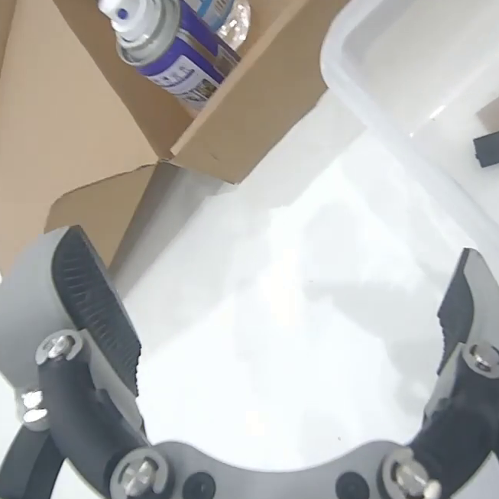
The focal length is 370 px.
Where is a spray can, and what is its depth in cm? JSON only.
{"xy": [162, 37], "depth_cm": 17.7}
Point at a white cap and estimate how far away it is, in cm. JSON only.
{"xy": [131, 9], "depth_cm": 16.8}
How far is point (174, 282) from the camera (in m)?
0.276
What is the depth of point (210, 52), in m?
0.199
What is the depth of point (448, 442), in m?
0.068
